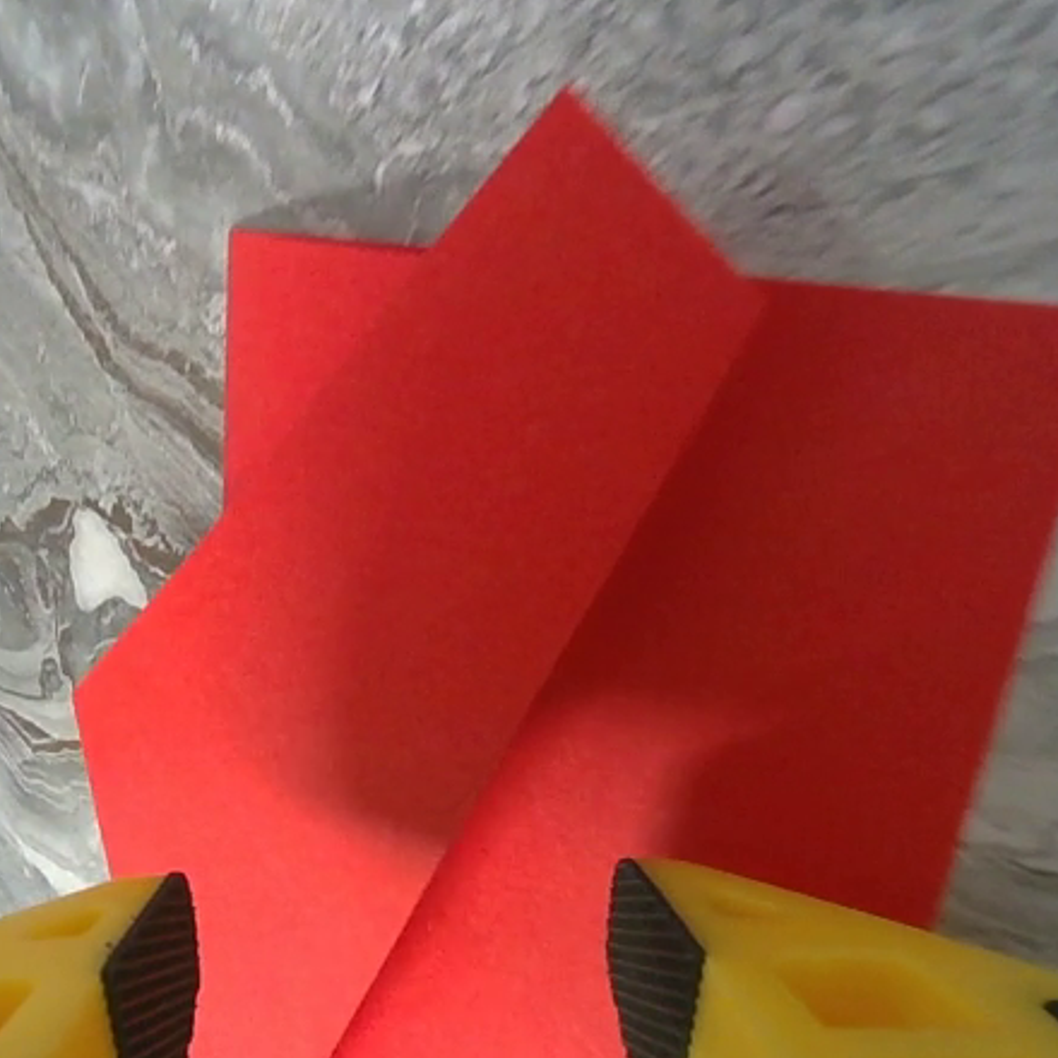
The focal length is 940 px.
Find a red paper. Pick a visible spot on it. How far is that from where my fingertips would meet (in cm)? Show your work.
Where the fingertips would meet: pixel (400, 912), depth ≈ 9.3 cm
Red paper: pixel (299, 717), depth ≈ 10.8 cm
Ahead = object depth − fingertip depth = 10.8 − 9.3 = 1.5 cm
Right of the fingertips ≈ -1.2 cm
Down from the fingertips ≈ -1.7 cm
Straight-line distance = √(ahead² + right² + down²) = √(1.5² + (-1.2)² + (-1.7)²) = 2.6 cm
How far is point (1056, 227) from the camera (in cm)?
6.6
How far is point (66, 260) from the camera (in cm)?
14.3
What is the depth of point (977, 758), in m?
0.076
